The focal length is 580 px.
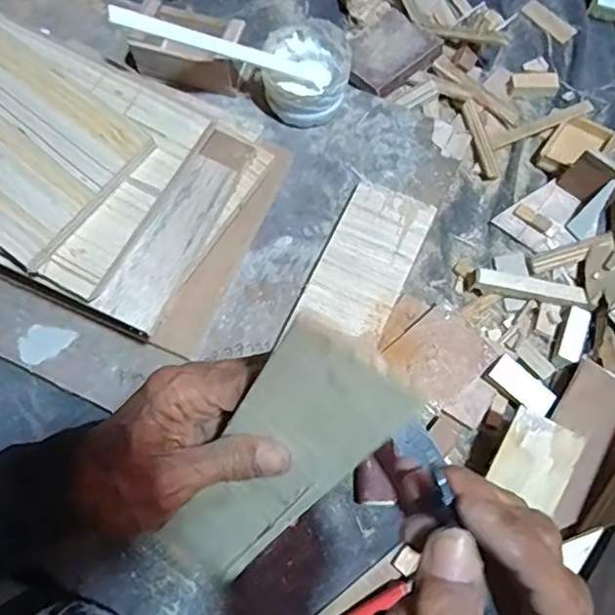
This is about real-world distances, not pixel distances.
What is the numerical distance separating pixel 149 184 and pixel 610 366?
454 mm

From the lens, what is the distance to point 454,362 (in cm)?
54.0

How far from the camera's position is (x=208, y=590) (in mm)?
503

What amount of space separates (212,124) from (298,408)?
0.337 metres

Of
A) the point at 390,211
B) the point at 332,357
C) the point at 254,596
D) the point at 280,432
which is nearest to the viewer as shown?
the point at 332,357

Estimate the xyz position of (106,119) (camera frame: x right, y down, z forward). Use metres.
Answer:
(-0.168, -0.157, 0.483)

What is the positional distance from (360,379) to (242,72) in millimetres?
492

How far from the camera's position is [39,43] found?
52.0 cm

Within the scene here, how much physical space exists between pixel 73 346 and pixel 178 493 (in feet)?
1.057

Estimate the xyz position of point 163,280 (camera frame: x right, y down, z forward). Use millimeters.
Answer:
(-119, -22, 478)

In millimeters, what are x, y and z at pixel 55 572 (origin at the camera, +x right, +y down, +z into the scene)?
(-223, 234, 511)

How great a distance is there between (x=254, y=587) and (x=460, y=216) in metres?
0.414

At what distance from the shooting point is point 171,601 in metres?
0.497

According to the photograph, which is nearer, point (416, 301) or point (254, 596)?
point (254, 596)

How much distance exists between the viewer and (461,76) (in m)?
0.649

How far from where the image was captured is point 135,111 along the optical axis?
503 millimetres

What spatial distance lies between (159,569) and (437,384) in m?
0.298

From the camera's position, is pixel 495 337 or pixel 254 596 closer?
pixel 254 596

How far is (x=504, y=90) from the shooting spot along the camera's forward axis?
2.156 ft

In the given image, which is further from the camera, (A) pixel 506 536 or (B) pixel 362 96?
(B) pixel 362 96

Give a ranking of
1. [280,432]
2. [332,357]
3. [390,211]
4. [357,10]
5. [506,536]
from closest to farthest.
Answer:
[506,536] < [332,357] < [280,432] < [390,211] < [357,10]

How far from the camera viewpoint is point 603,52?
681mm

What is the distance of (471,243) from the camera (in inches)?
23.80
